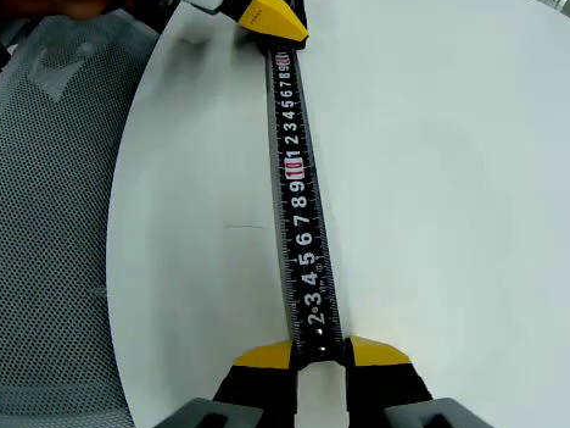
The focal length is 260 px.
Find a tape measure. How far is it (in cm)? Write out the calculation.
Position in the image: (302, 245)
Edge pixels: (275, 209), (321, 202)
Size in pixels = sqrt((321 - 275)**2 + (209 - 202)**2) = 47 px
Actual size ~ 2.4 cm
Depth = focal length * actual size / size in pixels = 260 * 2.4 / 47 = 13.3 cm
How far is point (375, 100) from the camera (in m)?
0.167
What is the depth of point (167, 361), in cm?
12.4
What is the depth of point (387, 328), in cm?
12.7
